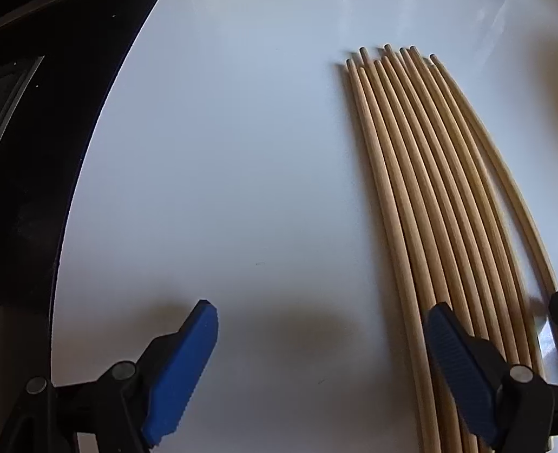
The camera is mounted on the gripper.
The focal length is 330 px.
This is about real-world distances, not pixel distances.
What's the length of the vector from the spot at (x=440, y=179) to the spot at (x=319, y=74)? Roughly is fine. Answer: about 95 millimetres
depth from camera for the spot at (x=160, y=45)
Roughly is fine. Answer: about 202 millimetres
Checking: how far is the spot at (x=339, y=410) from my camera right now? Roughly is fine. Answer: about 119 millimetres
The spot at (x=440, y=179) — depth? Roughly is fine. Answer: about 150 millimetres
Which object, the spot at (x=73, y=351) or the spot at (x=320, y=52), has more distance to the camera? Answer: the spot at (x=320, y=52)
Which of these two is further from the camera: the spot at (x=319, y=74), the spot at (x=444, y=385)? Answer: the spot at (x=319, y=74)
